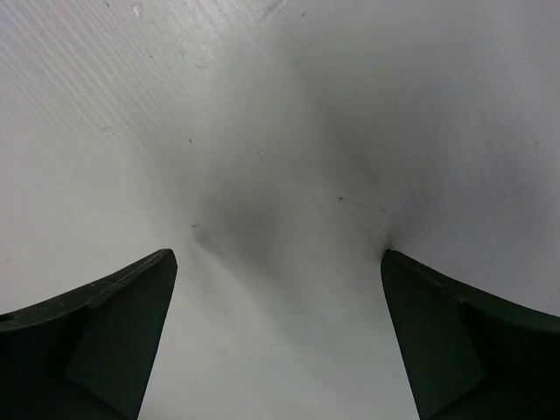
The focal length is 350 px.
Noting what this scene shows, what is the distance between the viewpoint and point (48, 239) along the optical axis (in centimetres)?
18.5

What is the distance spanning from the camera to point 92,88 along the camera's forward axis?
0.422 feet

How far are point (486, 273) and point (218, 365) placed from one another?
0.170 meters

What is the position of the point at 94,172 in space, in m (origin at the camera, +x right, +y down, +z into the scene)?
(-0.081, -0.016, 0.152)

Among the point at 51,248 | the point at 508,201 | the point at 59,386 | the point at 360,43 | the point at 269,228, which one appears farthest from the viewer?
the point at 51,248

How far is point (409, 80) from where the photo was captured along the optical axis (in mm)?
108

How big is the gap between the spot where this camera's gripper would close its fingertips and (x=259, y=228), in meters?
0.015

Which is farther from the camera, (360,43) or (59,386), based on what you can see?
(360,43)

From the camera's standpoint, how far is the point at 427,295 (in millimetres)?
101

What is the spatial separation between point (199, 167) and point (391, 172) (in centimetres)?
7.5

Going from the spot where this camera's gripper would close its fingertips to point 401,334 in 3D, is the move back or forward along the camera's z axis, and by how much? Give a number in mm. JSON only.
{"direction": "back", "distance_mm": 24}

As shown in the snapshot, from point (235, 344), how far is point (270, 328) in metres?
0.031

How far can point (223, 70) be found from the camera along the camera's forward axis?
116 millimetres

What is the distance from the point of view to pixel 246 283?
17.5cm

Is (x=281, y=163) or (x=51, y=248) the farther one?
(x=51, y=248)

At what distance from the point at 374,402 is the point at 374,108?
19.0cm

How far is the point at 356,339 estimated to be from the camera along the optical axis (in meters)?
0.185

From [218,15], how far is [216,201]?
72 millimetres

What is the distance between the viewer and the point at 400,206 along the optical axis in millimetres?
134

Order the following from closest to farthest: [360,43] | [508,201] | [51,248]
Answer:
[360,43]
[508,201]
[51,248]

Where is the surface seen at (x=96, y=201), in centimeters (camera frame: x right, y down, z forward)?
(-8.5, -0.3, 16.2)

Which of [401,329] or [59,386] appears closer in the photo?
[59,386]

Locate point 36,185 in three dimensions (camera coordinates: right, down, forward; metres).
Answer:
(-0.115, -0.011, 0.163)

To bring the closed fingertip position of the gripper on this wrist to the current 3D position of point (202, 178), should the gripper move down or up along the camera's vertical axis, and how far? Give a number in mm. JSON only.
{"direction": "up", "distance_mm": 33}

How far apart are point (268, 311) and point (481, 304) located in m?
0.120

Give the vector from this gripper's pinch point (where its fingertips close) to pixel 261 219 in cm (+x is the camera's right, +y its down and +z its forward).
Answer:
(-0.7, -1.6, 0.1)

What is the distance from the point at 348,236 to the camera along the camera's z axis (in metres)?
0.147
